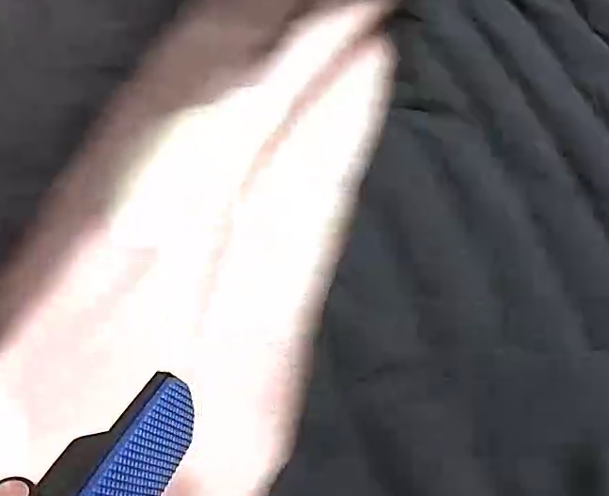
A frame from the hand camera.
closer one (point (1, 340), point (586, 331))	Point (586, 331)
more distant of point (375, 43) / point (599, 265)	Point (375, 43)
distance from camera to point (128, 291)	18.7 cm
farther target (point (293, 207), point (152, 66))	Point (152, 66)
